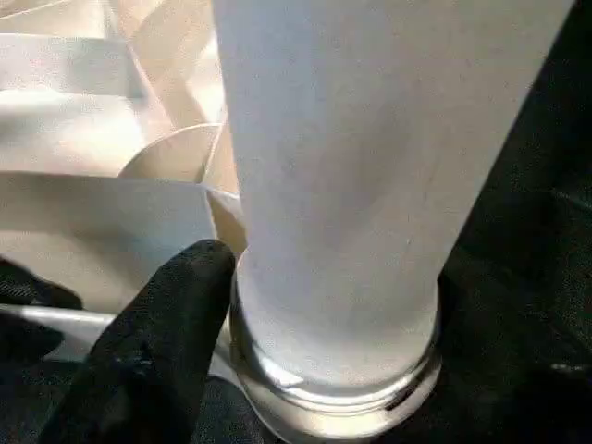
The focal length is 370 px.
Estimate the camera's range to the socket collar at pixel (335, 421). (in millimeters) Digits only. 85
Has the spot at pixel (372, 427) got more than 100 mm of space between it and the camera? No.
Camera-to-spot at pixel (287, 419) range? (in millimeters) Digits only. 87
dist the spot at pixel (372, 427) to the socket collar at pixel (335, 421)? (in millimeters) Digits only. 9
